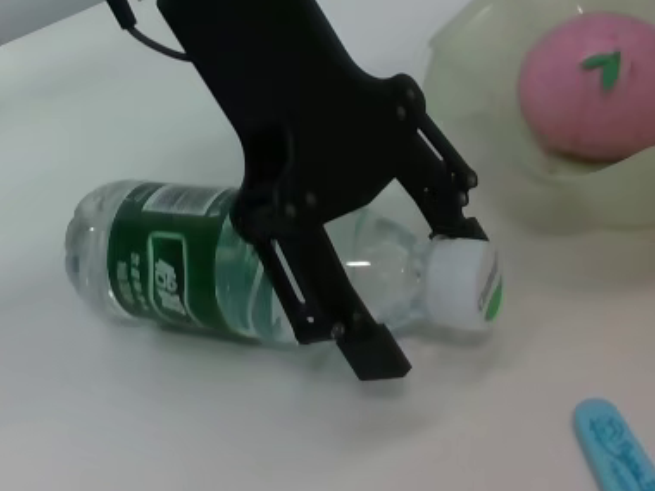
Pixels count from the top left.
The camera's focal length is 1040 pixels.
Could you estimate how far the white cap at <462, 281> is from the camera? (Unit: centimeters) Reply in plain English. Looking through the camera, the white cap at <462, 281> is about 36.5 cm away.
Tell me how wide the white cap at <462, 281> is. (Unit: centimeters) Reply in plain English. Edge to edge, the white cap at <462, 281> spans 2.8 cm.
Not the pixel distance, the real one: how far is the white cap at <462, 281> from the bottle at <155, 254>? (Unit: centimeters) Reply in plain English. distance from the white cap at <462, 281> to the bottle at <155, 254> is roughly 11.7 cm
